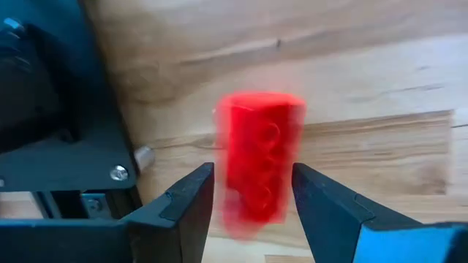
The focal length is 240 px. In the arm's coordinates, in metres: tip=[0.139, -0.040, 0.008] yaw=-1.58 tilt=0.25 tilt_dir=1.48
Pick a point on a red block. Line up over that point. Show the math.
Red block: pixel (257, 153)
Going straight down, the gripper lands at: (260, 166)
Gap right in the image ≈ -0.002 m
Gap up in the image ≈ 0.007 m
Image right, in the arm's axes = (cos(yaw), sin(yaw)) = (cos(-1.58), sin(-1.58)) = (-0.009, -1.000)
Image up, in the arm's axes = (-sin(yaw), cos(yaw)) = (1.000, -0.009)
Move = gap right · image right + gap up · image up = -0.002 · (-0.009, -1.000) + 0.007 · (1.000, -0.009) = (0.007, 0.002) m
Target = tip + move = (0.139, -0.040) + (0.007, 0.002) = (0.146, -0.038) m
Distance to move = √(0.007² + 0.002²) = 0.007 m
Lined up already (within 0.02 m)? 0.007 < 0.02, so yes
